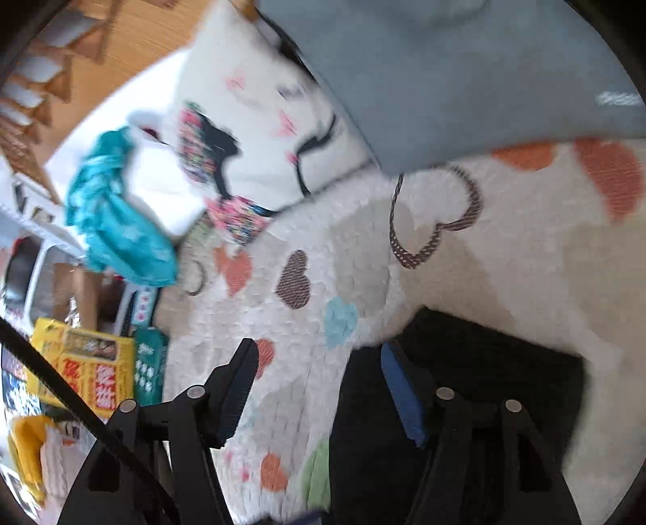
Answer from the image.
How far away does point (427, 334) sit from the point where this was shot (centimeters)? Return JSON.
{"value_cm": 17.4}
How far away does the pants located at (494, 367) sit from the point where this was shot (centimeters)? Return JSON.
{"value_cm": 12.9}
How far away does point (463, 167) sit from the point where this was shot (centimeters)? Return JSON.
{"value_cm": 20.0}
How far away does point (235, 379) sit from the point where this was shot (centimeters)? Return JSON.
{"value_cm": 8.4}
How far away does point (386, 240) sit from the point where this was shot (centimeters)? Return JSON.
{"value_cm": 25.2}
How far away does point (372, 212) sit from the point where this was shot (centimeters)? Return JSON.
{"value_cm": 27.5}
